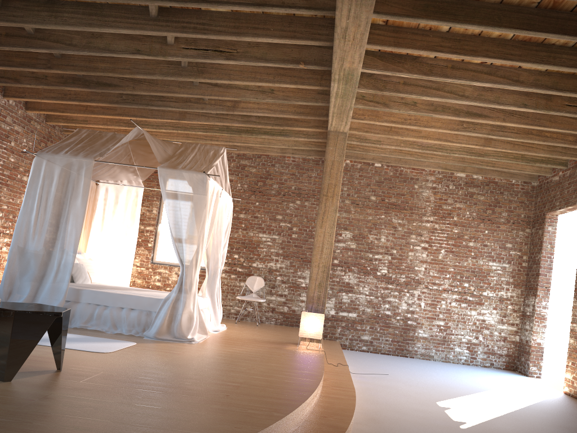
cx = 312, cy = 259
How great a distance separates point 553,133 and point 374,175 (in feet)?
11.1

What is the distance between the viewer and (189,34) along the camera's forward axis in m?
5.09

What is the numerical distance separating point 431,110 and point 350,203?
3234mm

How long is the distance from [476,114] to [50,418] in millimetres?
6173

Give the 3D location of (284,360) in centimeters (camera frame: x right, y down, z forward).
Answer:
(-32, 115, 565)

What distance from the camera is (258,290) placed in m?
9.70

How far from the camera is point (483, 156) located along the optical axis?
8.54 meters

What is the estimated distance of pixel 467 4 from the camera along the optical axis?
14.7ft

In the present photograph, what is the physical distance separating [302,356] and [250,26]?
12.3ft

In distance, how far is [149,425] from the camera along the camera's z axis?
2837 mm

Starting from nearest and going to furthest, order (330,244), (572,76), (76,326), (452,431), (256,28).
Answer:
(452,431), (256,28), (572,76), (76,326), (330,244)

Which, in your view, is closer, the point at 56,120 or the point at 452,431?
the point at 452,431

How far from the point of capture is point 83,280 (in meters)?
6.97

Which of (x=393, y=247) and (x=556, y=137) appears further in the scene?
(x=393, y=247)

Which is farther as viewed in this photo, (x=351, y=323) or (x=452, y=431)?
(x=351, y=323)

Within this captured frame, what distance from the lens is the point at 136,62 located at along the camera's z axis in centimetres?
628

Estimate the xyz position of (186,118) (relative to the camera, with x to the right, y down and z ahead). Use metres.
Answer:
(-2.06, -2.28, 8.03)

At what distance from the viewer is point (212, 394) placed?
12.2ft

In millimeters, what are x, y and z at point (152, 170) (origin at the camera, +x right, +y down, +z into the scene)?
(-2549, -1411, 7885)

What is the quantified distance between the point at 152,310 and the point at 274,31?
357cm

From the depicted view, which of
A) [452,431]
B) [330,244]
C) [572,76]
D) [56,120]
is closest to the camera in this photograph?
[452,431]

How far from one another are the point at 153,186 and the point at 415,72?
605 cm

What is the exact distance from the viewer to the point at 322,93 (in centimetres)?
683
